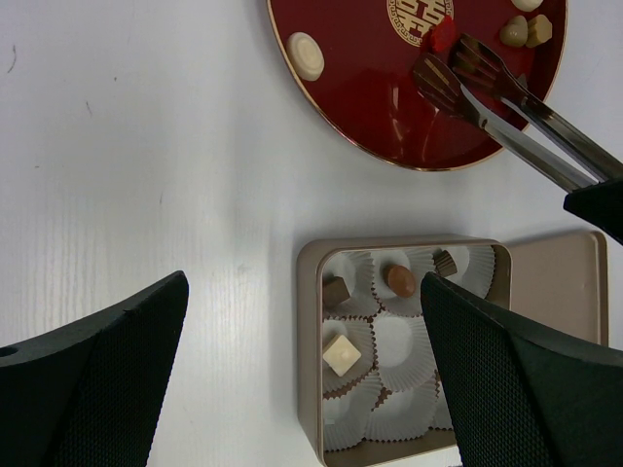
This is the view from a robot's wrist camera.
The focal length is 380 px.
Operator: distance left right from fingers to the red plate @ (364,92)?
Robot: About 5.1 centimeters to the right.
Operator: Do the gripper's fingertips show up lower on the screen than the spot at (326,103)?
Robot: Yes.
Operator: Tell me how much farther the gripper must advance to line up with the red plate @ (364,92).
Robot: Roughly 22.8 centimeters ahead of the tips.
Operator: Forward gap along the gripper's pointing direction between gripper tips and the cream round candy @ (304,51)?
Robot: I'd say 22.6 centimeters.
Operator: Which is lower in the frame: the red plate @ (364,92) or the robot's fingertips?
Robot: The robot's fingertips are lower in the frame.
